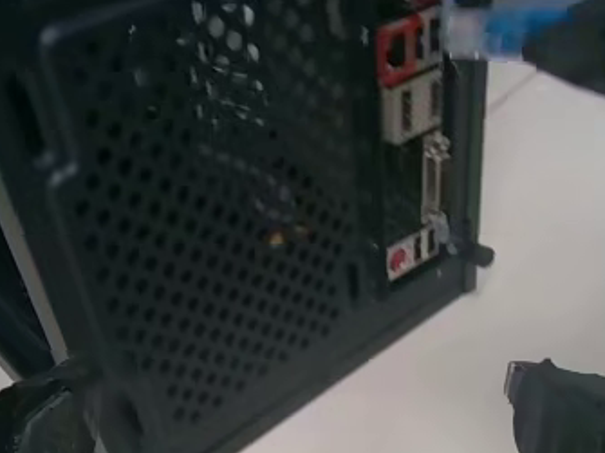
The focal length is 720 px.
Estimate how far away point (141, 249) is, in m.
0.203
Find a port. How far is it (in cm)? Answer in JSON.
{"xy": [414, 103], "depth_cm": 24.9}
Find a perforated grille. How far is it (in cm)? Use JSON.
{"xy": [208, 203], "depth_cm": 21.1}
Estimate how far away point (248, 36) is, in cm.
19.6
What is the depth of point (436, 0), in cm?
23.5
